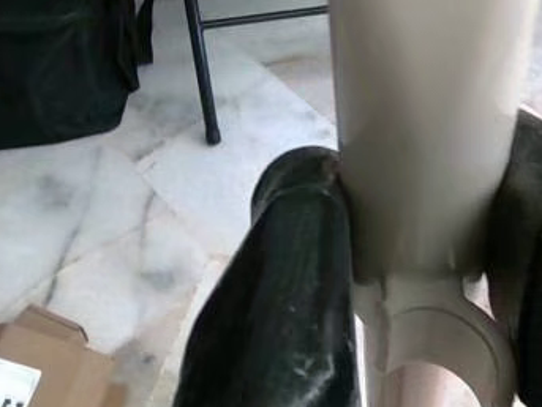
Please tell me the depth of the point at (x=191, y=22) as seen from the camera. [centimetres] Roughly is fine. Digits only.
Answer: 94
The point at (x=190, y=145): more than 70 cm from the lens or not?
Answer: Yes
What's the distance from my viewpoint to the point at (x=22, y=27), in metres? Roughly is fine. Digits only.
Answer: 0.85
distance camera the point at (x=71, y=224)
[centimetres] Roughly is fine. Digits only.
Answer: 94
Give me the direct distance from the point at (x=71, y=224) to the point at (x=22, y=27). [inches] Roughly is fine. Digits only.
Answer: 11
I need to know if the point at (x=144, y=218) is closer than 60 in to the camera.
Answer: Yes
